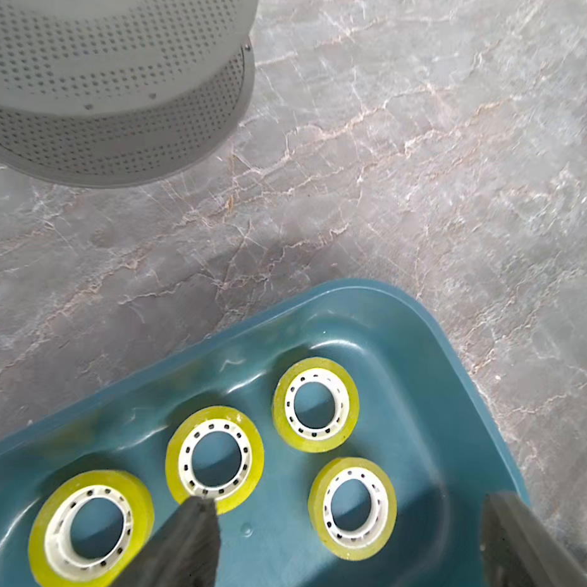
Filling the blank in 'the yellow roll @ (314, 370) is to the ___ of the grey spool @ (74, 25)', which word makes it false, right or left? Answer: left
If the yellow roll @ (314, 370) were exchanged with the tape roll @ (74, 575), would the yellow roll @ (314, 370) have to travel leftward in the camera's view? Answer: yes
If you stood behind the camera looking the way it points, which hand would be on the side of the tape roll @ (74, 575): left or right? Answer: left
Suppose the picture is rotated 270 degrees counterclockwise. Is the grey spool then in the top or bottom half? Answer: top
